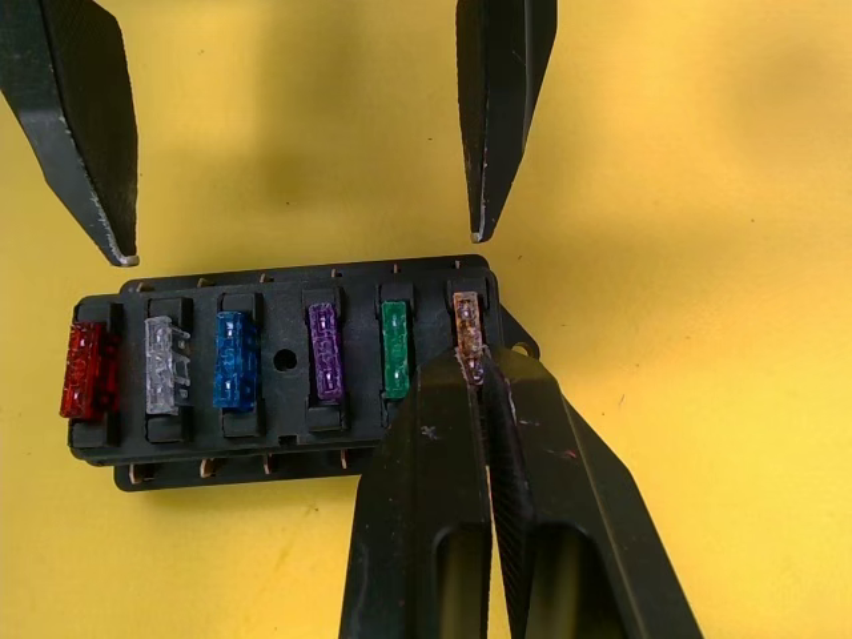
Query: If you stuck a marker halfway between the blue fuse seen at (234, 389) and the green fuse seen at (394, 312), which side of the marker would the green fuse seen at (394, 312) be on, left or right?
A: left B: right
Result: B
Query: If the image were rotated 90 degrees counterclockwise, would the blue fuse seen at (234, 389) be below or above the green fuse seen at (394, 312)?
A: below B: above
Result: A
